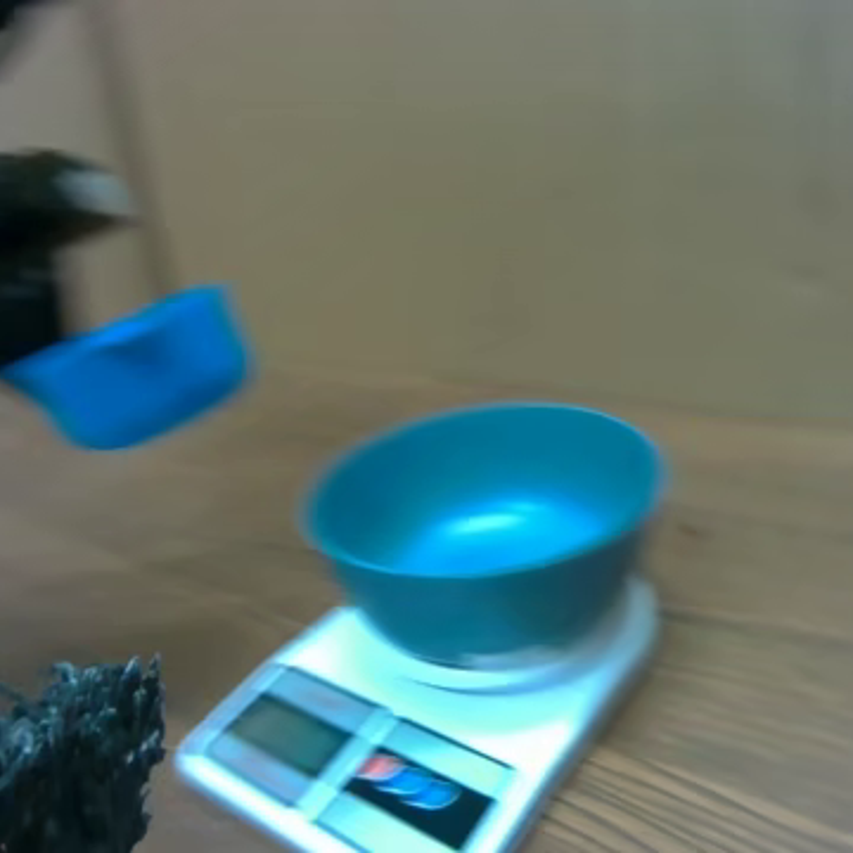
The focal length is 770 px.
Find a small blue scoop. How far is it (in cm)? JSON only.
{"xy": [143, 375], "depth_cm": 31.9}
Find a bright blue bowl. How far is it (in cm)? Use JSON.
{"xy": [475, 520], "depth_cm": 43.5}
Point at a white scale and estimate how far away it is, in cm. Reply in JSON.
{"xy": [385, 754], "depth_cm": 31.8}
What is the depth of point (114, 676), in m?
0.085
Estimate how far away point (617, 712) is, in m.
0.354
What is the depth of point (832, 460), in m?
0.565
